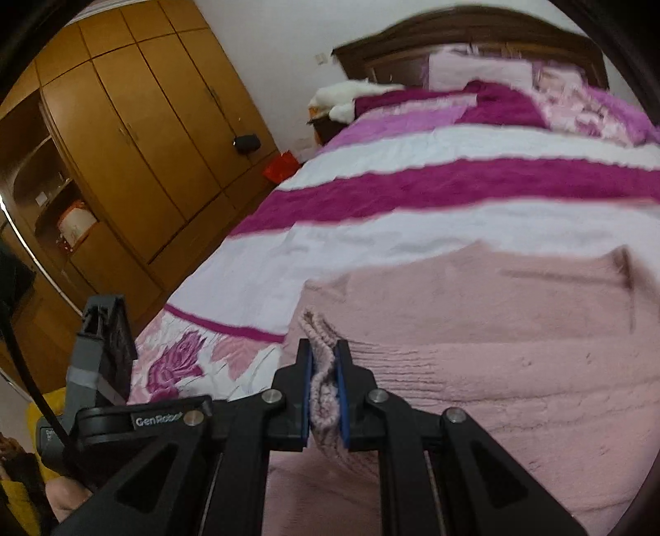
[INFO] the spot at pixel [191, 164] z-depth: 1.464 m.
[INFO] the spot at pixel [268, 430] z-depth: 0.064 m.
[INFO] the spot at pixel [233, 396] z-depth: 0.192 m.
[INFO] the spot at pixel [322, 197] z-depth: 0.452 m.
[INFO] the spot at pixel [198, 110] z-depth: 1.402 m.
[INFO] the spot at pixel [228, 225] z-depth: 1.789 m.
